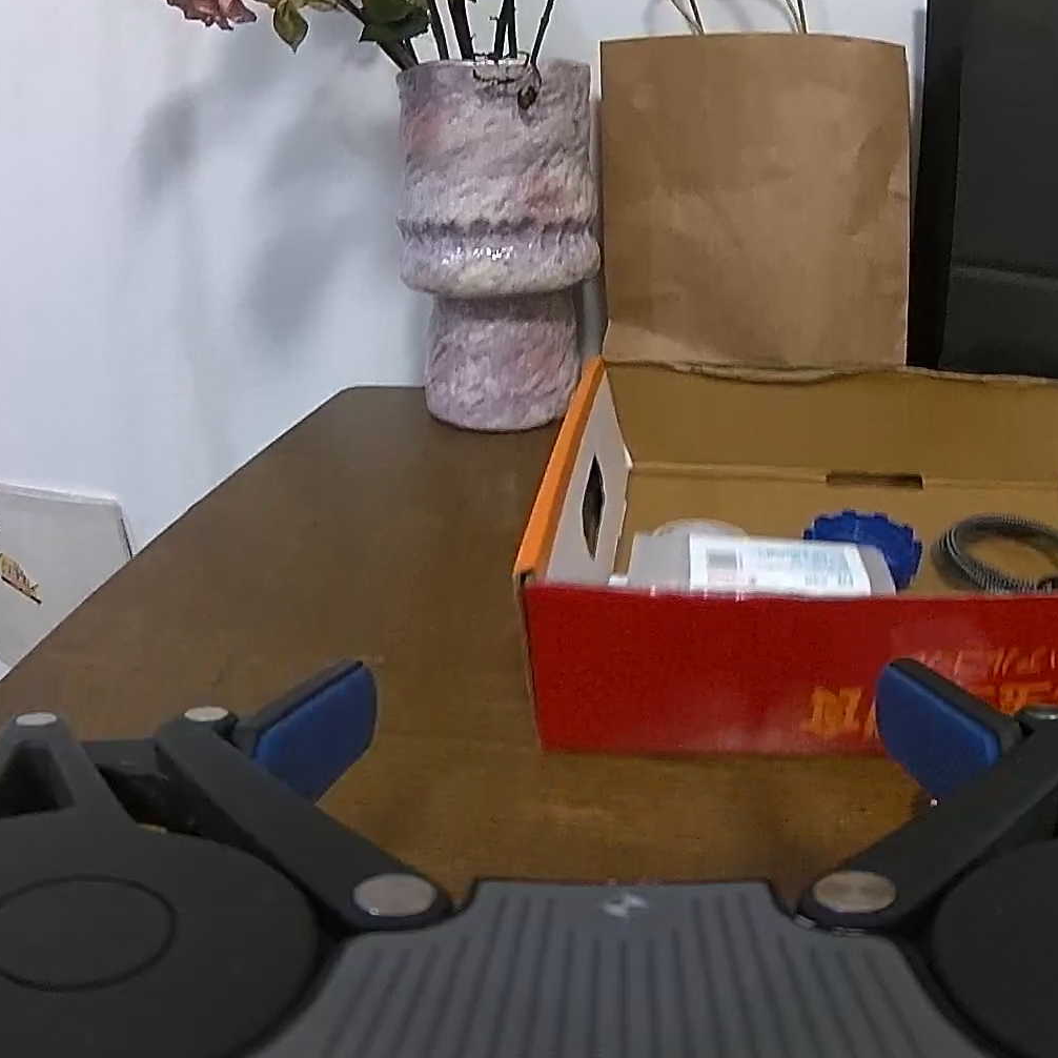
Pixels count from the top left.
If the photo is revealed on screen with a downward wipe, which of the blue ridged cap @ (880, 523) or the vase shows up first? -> The vase
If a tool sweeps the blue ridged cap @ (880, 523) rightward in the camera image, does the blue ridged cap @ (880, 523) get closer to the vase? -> No
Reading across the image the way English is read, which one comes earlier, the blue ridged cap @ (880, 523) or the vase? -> The vase
